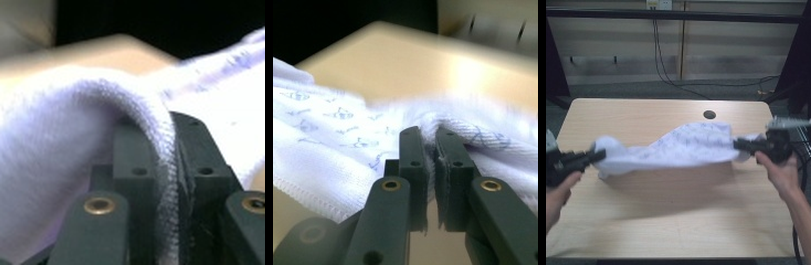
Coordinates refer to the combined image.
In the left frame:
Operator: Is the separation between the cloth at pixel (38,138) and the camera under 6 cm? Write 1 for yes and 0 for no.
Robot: 0
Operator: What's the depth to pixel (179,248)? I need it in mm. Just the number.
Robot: 90
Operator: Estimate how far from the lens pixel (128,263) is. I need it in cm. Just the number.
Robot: 6.0
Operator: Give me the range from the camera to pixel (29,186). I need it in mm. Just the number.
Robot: 121
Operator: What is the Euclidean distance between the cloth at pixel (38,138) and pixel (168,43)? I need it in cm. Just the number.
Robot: 128.1
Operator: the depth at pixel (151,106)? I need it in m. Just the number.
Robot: 0.103
